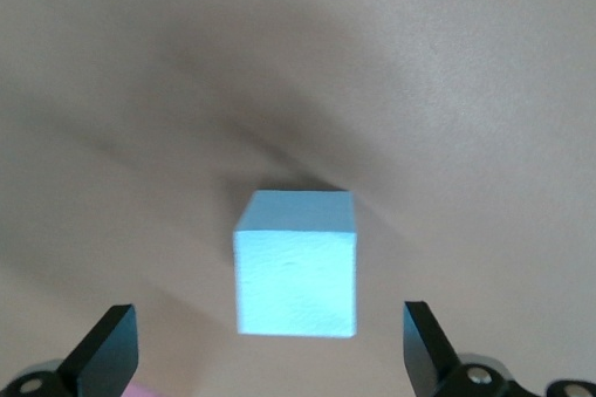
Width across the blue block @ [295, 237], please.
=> The blue block @ [295, 237]: about 6.0 cm.
